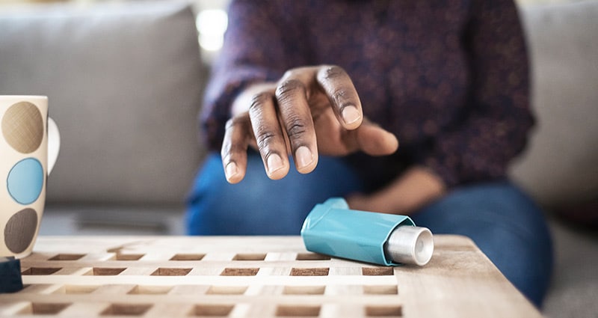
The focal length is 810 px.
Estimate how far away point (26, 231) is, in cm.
50.6
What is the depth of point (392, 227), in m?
0.465
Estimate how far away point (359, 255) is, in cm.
46.9
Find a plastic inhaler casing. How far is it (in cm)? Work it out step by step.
Position in the image: (365, 235)
Endpoints: (304, 223), (433, 248)
Apparent size = √((433 - 304)² + (248 - 223)²) = 131 px
Physical size ≈ 7.6 cm
Distance = focal length · physical size / apparent size = 810 · 7.6 / 131 = 47.0 cm
